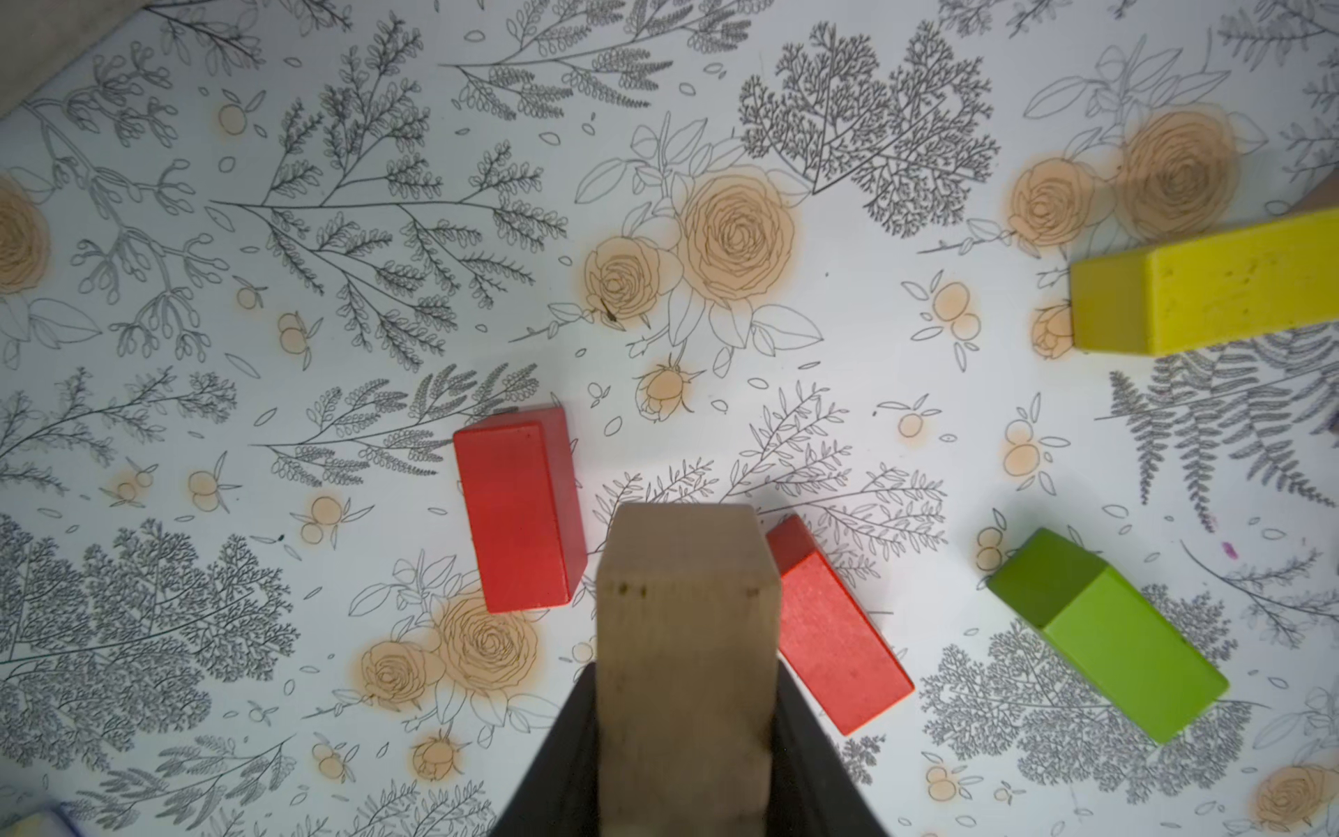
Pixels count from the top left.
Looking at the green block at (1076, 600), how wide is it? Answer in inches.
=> I'd estimate 1.2 in.
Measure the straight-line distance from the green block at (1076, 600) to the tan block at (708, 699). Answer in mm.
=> That's roughly 145 mm.
